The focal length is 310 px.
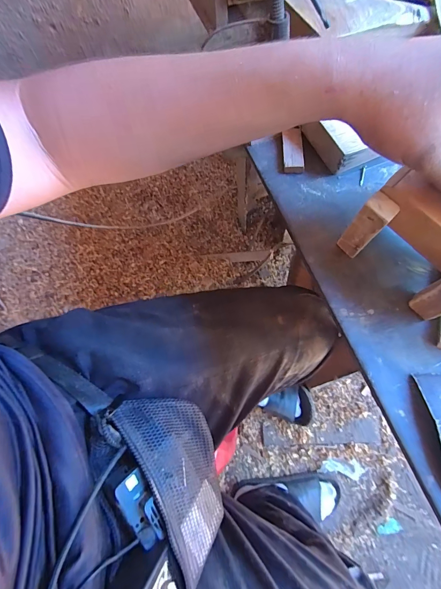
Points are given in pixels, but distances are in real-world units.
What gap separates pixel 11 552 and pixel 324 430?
77.3 centimetres

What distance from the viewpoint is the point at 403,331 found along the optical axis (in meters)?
0.258

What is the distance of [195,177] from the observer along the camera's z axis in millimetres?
1083

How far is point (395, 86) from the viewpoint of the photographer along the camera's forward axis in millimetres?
149

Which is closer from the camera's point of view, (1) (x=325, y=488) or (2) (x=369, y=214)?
(2) (x=369, y=214)

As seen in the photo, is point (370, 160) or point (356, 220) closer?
point (356, 220)

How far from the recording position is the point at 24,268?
100.9 cm

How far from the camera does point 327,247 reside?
0.290 metres

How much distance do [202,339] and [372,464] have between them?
2.459ft

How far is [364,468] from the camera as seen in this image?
870 mm

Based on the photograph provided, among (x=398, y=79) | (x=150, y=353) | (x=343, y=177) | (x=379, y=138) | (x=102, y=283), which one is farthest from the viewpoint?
(x=102, y=283)

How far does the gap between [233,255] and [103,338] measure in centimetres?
67.4

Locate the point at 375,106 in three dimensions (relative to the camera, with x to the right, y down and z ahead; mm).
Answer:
(86, -105, 158)

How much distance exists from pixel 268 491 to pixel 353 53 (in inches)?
33.66

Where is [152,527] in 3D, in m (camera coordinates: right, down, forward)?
(-0.063, 0.221, 0.336)

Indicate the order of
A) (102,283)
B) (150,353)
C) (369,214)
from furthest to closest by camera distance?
(102,283) → (150,353) → (369,214)

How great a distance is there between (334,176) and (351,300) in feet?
0.453

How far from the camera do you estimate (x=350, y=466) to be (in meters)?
0.866

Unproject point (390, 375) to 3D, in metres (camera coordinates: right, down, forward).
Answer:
(0.135, 0.062, 0.246)

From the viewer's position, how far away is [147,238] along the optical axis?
1.105 metres

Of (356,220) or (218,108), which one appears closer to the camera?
(218,108)

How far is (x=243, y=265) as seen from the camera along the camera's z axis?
1.003m

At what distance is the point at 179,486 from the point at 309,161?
373 mm
